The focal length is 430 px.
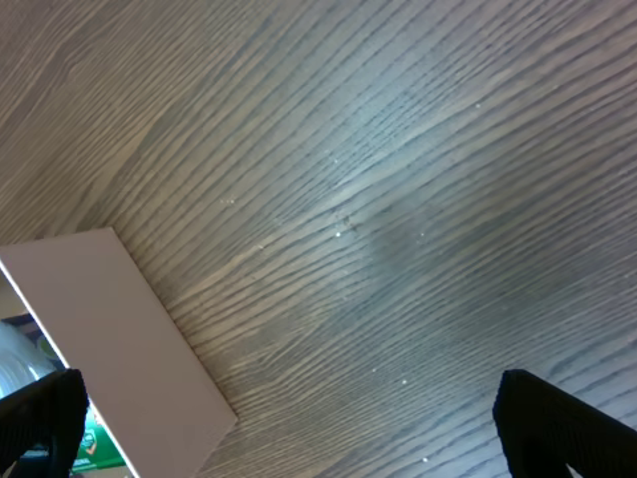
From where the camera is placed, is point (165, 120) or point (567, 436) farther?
point (165, 120)

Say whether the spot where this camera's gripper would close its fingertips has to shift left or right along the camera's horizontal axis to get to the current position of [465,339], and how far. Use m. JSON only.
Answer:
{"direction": "right", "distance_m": 0.102}

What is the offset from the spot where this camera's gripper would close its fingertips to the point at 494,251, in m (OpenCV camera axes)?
(0.115, -0.027, 0.179)

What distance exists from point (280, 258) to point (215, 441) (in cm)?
13.9

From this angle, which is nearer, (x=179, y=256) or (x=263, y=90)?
(x=263, y=90)

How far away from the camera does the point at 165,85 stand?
0.314 meters

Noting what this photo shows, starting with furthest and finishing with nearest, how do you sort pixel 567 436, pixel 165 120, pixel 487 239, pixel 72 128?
pixel 72 128 → pixel 165 120 → pixel 487 239 → pixel 567 436

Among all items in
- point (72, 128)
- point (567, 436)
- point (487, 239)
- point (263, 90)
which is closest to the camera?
point (567, 436)

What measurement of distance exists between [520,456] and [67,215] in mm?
374

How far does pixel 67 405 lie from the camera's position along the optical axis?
8.6cm

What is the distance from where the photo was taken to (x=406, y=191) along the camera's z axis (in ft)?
0.923

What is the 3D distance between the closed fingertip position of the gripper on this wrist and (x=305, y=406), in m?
0.243

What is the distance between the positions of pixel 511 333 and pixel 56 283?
0.952ft

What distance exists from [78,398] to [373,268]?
222mm

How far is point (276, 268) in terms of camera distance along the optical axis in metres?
0.311

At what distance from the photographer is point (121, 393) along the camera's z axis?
0.257 meters

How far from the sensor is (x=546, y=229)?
0.265 meters

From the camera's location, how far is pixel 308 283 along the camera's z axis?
0.306 metres

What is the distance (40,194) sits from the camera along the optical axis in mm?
357

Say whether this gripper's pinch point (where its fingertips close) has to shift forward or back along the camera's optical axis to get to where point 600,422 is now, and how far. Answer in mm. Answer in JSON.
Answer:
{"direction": "back", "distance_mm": 25}

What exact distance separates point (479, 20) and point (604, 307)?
18.2cm

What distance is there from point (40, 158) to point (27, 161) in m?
0.016

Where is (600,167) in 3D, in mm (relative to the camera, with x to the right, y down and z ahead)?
(158, -40, 254)

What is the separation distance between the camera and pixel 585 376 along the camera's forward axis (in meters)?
0.271

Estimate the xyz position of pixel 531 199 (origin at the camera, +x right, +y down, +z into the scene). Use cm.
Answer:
(12.5, -2.3, 26.5)

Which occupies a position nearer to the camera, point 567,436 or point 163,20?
point 567,436

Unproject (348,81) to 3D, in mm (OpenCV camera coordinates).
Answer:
(19, -102, 281)
